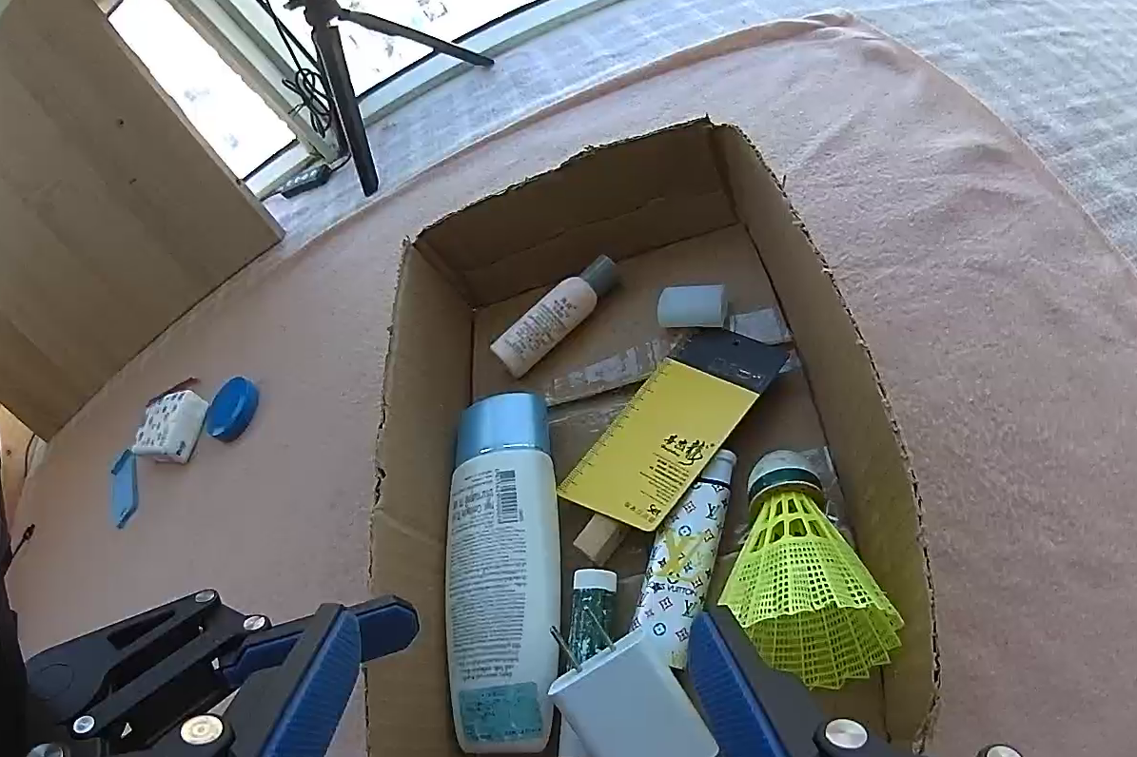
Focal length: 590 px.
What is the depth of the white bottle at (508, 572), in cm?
22.5
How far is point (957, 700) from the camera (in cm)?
14.6
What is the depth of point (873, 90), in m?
0.265
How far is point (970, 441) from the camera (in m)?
0.178
